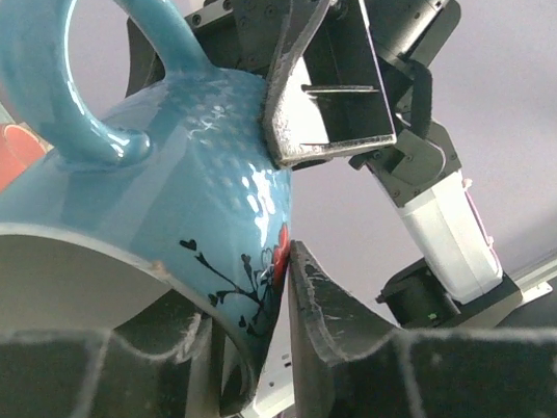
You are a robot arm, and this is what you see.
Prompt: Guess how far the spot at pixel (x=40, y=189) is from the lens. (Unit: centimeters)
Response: The spot at pixel (x=40, y=189) appears at a camera distance of 9.8 centimeters.

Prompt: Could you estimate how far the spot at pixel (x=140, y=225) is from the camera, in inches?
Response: Along the camera's viewing axis, the spot at pixel (x=140, y=225) is 3.7 inches out.

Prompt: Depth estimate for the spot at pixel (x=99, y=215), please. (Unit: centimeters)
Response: Along the camera's viewing axis, the spot at pixel (x=99, y=215) is 9.4 centimeters out.

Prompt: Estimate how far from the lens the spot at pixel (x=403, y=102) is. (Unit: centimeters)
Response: Along the camera's viewing axis, the spot at pixel (x=403, y=102) is 29.2 centimeters out.

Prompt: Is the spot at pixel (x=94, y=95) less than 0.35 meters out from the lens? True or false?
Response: False.

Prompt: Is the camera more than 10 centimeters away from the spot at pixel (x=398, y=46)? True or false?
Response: True.

